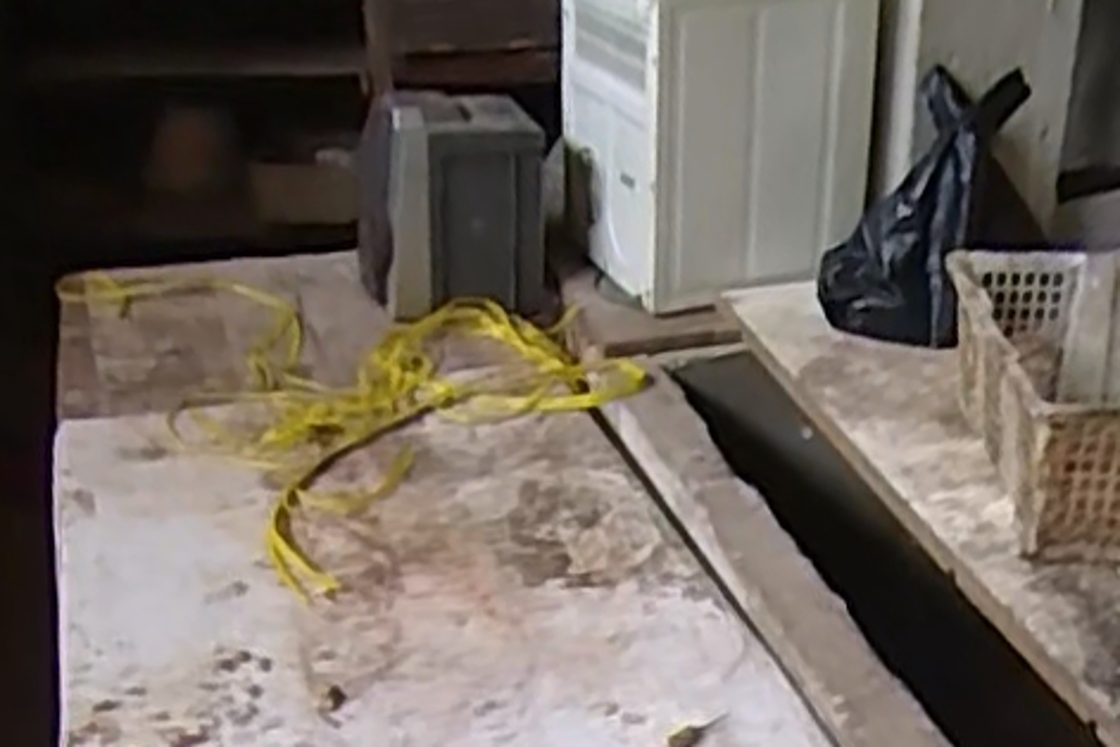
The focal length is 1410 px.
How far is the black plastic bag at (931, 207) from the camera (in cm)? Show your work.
Edges: (1021, 71), (870, 338)
True size ≈ 35.6 cm
Apparent size = √((1021 − 870)² + (338 − 71)²) = 307 px
Depth = focal length × true size ÷ apparent size = 1410 × 35.6 ÷ 307 = 163.5 cm
